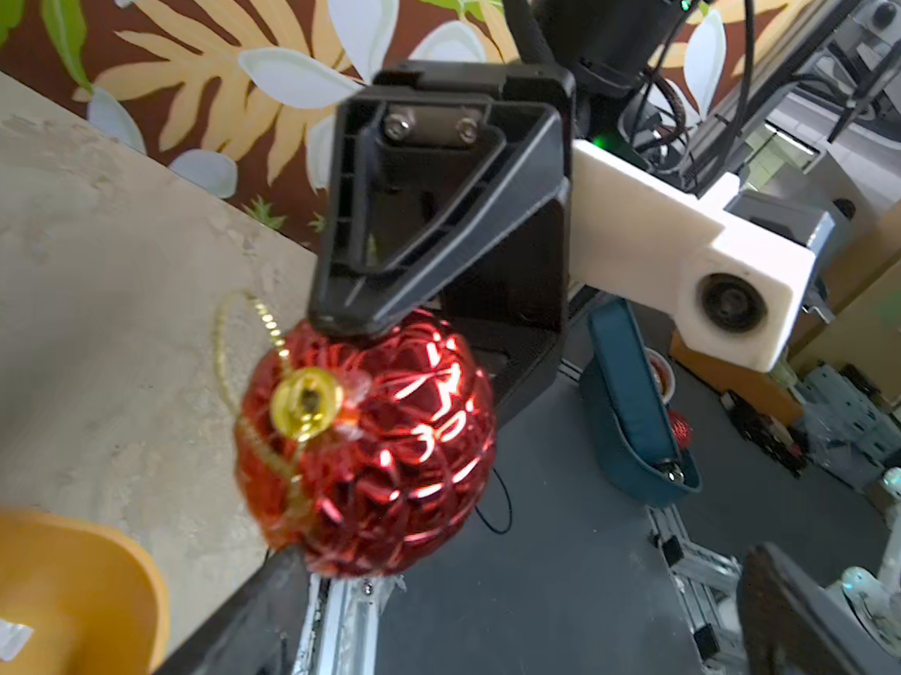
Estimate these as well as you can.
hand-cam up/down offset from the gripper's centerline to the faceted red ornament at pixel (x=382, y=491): 12 millimeters up
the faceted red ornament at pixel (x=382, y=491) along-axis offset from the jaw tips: 8 millimeters
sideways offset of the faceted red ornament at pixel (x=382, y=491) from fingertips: 27 millimeters left
